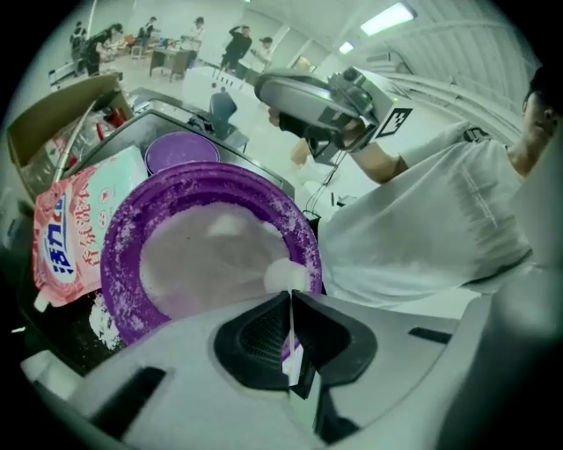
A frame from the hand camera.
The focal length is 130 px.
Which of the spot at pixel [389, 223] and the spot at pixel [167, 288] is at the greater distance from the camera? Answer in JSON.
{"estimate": "spot at pixel [389, 223]"}
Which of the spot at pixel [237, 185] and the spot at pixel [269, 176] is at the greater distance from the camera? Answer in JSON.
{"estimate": "spot at pixel [269, 176]"}
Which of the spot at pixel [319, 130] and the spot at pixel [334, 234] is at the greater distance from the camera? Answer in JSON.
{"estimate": "spot at pixel [334, 234]"}
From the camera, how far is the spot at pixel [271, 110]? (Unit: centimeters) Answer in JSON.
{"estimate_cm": 13.5}
